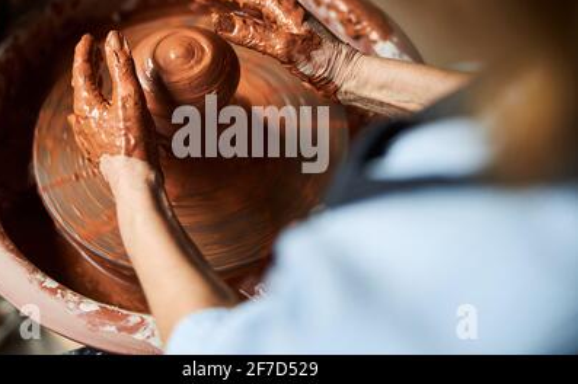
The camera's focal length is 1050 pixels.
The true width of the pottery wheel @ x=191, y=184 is 32 centimetres.
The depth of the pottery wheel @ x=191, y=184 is 108 centimetres.
